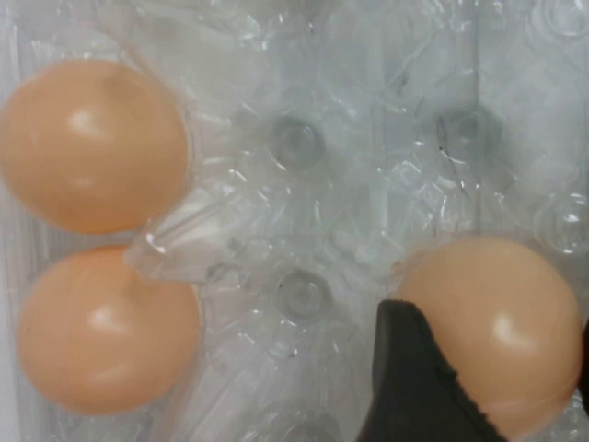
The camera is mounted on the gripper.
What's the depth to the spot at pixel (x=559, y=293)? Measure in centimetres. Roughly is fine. Around 12 centimetres.
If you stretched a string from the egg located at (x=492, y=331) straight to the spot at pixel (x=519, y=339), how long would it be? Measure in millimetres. Around 5 millimetres.
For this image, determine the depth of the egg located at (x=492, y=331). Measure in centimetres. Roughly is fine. I'd estimate 12 centimetres.
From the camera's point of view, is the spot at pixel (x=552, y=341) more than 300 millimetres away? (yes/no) no
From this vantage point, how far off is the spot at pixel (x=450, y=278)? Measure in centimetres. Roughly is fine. I'd estimate 13 centimetres.
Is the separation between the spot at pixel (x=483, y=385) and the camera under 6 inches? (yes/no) yes
